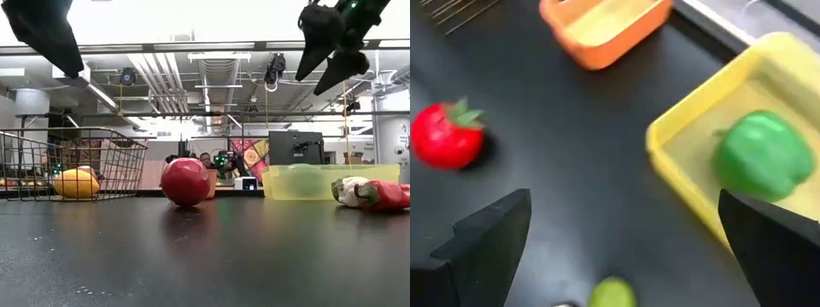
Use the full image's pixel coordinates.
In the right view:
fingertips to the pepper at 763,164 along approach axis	0.128 meters.
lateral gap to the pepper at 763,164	0.125 meters to the right.
